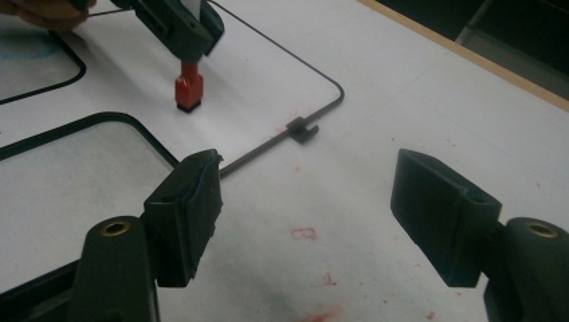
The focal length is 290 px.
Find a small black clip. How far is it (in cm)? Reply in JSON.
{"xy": [301, 134], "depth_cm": 21.2}
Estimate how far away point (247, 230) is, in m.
0.157
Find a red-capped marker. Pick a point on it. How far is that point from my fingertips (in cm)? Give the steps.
Where the fingertips would meet: at (307, 177), depth ≈ 11.2 cm
Red-capped marker: at (191, 79), depth ≈ 17.8 cm
Ahead = object depth − fingertip depth = 17.8 − 11.2 = 6.6 cm
Right of the fingertips ≈ -6.5 cm
Down from the fingertips ≈ -5.6 cm
Straight-line distance = √(ahead² + right² + down²) = √(6.6² + (-6.5)² + (-5.6)²) = 10.8 cm
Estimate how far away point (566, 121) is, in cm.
31.8
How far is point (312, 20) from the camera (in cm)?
34.3
